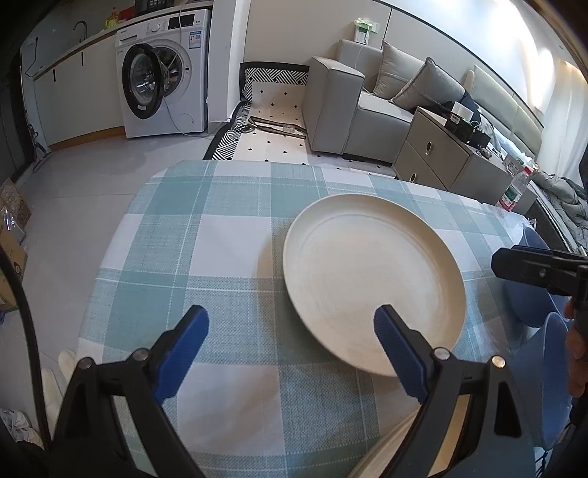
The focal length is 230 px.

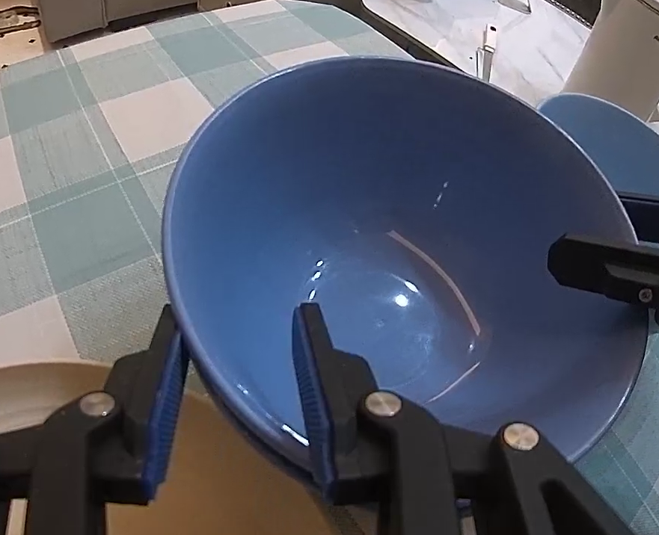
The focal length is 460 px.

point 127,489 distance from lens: 7cm
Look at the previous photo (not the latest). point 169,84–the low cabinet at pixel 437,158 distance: 144cm
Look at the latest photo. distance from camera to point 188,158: 13cm
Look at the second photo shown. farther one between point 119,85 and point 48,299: Point 119,85
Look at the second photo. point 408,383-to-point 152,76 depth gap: 14cm
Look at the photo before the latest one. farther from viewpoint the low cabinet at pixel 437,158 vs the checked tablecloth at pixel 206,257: The low cabinet
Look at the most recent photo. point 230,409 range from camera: 11cm
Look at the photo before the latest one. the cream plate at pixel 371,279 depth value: 21cm
